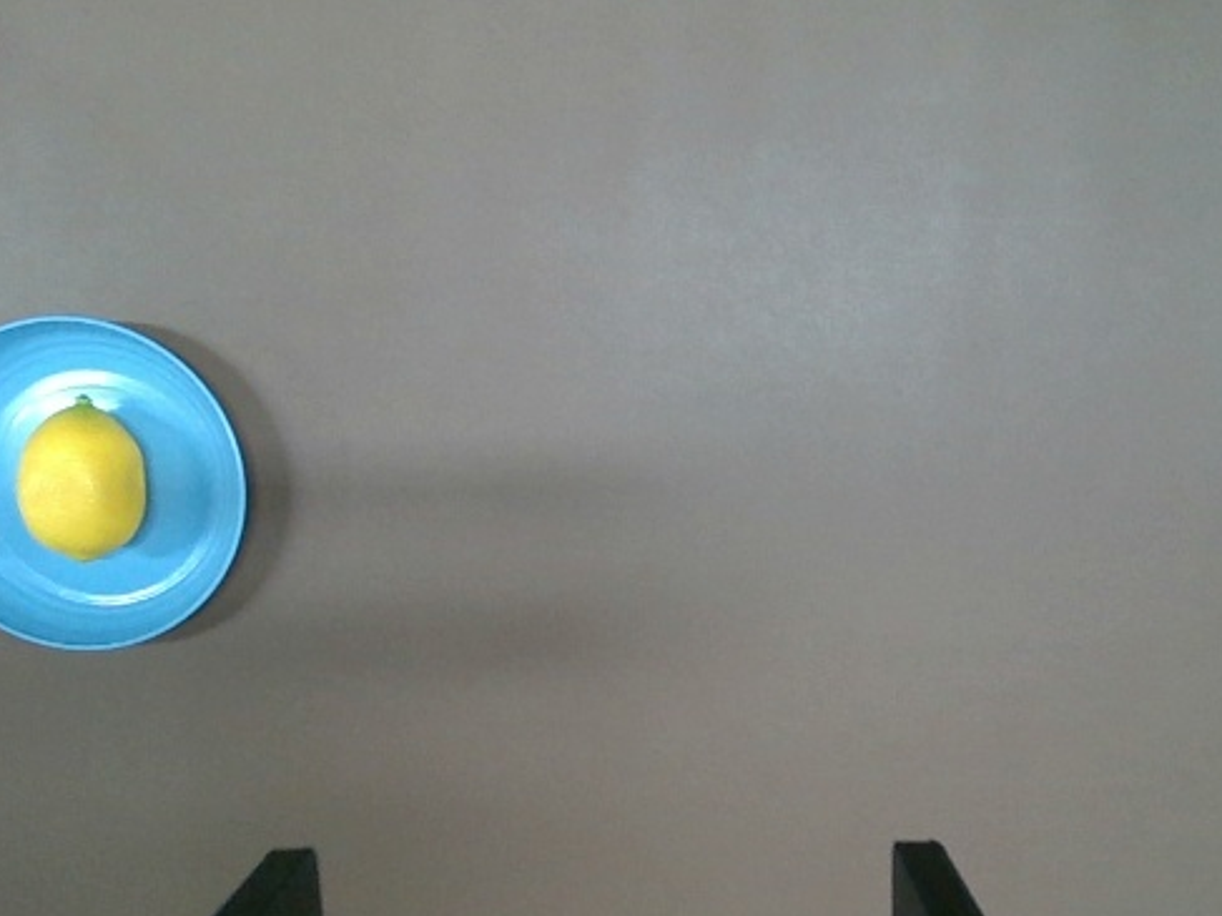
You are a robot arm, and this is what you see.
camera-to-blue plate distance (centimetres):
58.3
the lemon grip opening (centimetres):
7.6
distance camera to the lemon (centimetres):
52.6
